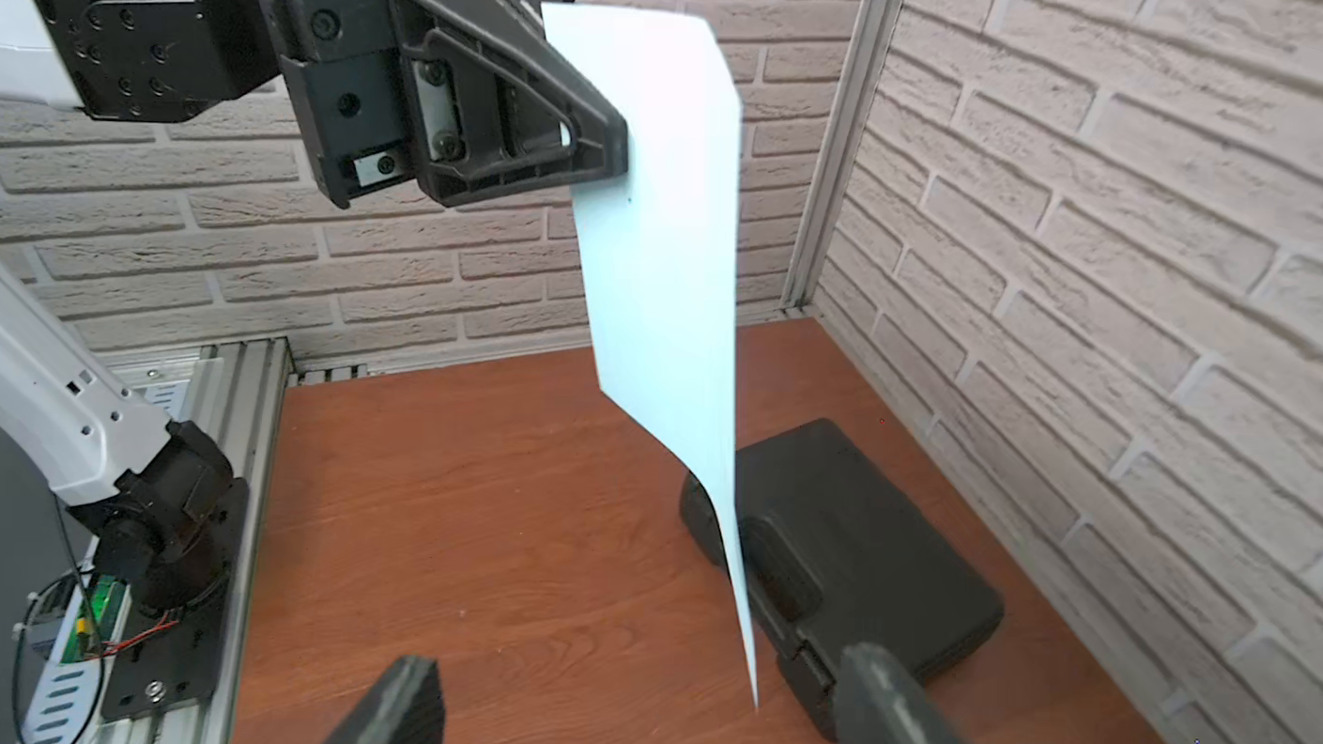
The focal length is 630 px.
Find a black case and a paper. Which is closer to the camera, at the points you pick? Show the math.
Black case: at (858, 576), depth ≈ 52.6 cm
Paper: at (652, 219), depth ≈ 17.5 cm
Comparison: 17.5 < 52.6
Closer to the camera: paper
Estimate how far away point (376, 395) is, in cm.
72.5
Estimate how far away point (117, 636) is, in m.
0.497
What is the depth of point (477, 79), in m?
0.196
